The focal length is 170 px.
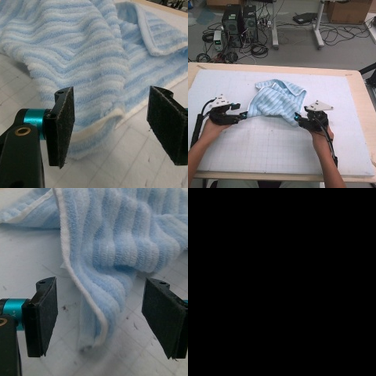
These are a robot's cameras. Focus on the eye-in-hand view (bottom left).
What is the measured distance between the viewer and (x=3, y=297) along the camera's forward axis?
0.140 m

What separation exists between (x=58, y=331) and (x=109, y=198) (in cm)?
12.2

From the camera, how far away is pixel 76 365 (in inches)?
4.49

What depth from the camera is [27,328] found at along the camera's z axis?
0.071 meters

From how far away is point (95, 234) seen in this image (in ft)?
0.491

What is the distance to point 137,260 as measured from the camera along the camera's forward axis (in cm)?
14.9

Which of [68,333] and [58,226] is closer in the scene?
[68,333]

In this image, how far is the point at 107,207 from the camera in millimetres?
154

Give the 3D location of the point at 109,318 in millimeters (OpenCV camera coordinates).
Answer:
(9, 21, 97)

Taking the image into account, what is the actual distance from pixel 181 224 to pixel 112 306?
0.447 ft

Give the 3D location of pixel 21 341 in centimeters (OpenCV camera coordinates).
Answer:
(-4.4, 3.6, 10.1)

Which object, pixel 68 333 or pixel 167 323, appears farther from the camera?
pixel 68 333

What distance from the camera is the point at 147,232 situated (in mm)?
167

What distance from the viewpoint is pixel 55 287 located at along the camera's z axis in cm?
9.6

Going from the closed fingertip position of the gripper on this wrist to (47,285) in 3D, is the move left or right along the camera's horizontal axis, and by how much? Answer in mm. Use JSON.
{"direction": "left", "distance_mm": 28}

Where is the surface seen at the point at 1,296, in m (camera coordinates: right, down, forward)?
(-0.079, 0.012, 0.141)

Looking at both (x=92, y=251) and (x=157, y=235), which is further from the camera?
(x=157, y=235)

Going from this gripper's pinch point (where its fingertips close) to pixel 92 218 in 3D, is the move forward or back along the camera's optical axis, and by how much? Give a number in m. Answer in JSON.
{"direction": "forward", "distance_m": 0.032}

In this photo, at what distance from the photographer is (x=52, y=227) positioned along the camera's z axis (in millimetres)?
215

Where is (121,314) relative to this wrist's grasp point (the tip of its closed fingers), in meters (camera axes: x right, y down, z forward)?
(0.021, 0.020, 0.032)

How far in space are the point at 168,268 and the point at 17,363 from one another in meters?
0.184

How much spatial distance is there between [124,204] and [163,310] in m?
0.116

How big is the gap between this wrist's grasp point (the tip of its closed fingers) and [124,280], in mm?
38

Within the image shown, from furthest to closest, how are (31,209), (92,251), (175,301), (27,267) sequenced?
1. (31,209)
2. (27,267)
3. (92,251)
4. (175,301)

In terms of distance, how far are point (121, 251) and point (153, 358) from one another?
0.088 metres

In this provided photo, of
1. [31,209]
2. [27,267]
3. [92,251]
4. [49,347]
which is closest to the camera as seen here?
[49,347]
